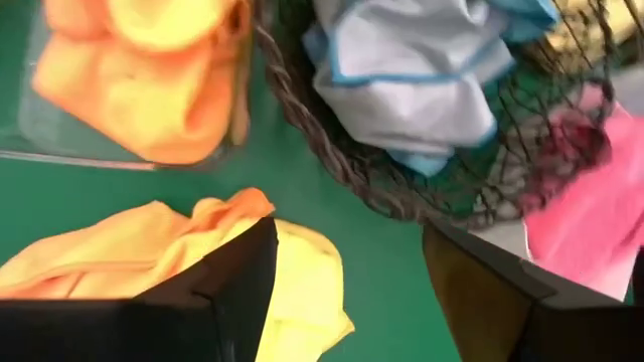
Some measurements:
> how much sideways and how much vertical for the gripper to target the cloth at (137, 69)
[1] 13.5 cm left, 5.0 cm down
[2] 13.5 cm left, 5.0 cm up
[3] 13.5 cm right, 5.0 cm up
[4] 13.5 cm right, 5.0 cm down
2
